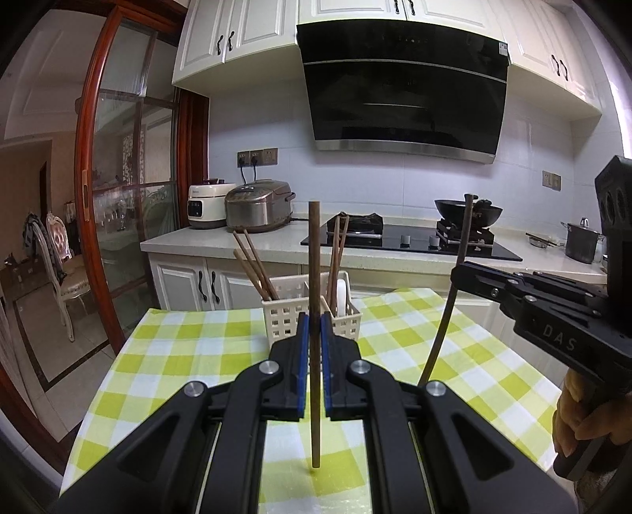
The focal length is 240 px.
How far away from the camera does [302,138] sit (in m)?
1.19

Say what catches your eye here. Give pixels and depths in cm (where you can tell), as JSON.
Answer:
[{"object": "kitchen counter", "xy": [221, 241], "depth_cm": 87.7}, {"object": "white basket", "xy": [284, 312], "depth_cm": 32.5}, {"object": "silver rice cooker", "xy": [259, 206], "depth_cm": 96.6}, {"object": "black stove", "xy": [411, 239]}, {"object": "brown chopstick", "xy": [315, 277], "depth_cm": 12.0}]

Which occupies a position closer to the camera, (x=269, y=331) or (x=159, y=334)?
(x=269, y=331)

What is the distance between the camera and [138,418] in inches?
9.22

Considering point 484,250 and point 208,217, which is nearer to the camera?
point 484,250

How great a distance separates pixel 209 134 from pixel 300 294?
1.40 metres

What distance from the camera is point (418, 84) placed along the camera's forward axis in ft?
2.46

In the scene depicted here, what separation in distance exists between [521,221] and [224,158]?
1.81 meters

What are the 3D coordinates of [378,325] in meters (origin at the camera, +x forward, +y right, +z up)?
(0.515, 0.140, -0.143)

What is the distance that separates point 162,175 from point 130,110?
18.28 inches

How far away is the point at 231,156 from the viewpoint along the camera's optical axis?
1.31 m

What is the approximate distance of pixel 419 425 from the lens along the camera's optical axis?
0.204 ft

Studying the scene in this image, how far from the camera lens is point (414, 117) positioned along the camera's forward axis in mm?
874

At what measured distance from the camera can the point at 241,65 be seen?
0.85 meters

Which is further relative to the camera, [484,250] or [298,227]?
[298,227]

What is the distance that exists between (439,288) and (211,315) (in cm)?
64.7

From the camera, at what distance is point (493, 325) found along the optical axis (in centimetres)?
66.4

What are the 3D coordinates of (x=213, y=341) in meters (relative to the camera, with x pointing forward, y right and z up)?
(0.449, -0.207, -0.164)
